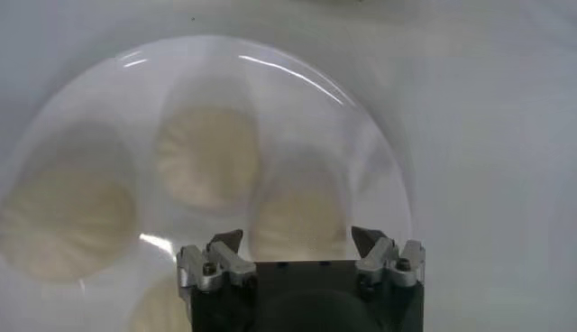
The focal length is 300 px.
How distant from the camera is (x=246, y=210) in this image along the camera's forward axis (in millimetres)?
254

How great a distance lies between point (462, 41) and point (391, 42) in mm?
74

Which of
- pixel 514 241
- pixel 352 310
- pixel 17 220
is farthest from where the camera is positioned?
pixel 514 241

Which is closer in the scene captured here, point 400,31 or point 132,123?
point 132,123

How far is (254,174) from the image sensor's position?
0.253 metres

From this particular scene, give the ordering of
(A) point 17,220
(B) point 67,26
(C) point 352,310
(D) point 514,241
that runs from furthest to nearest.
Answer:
1. (D) point 514,241
2. (B) point 67,26
3. (A) point 17,220
4. (C) point 352,310

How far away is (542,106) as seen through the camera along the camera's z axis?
29.4 centimetres

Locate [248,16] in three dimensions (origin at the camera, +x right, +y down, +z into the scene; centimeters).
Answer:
(-3.8, -13.8, 26.4)

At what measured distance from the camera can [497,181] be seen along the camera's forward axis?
0.937 ft

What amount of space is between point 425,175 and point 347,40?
0.145m

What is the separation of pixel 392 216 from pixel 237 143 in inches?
5.74

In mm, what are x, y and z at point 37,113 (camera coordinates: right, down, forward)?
(-208, -48, 241)

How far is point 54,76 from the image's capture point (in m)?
0.244

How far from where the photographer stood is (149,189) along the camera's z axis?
242mm

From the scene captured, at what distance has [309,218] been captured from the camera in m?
0.271

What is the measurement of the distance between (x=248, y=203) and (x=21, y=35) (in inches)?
9.12

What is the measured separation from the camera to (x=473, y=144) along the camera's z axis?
0.933 ft

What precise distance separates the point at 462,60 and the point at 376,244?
0.718ft

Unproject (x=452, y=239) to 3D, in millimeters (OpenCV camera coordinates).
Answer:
(152, 64, 278)

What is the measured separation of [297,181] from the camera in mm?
257

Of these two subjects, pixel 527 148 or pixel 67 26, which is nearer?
pixel 67 26

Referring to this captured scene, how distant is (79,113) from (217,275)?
0.174 m

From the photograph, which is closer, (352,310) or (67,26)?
(352,310)
